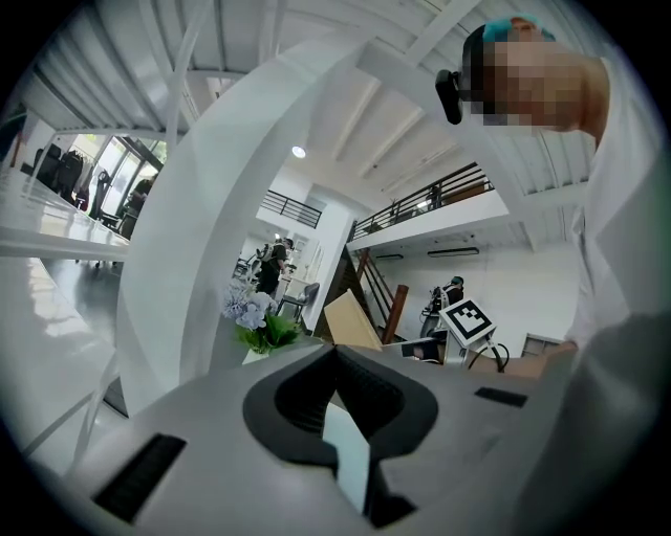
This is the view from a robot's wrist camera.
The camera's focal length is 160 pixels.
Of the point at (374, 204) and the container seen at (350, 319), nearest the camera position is the container seen at (350, 319).
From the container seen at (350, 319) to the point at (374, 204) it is 6.45 m.
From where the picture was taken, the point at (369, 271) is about 4.30 m away.
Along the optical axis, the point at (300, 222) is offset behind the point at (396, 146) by 1.57 m.
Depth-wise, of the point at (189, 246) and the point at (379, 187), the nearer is the point at (189, 246).
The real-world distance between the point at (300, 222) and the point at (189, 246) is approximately 5.64 m.
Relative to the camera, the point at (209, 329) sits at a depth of 0.39 m.
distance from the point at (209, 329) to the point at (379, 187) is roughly 6.83 m
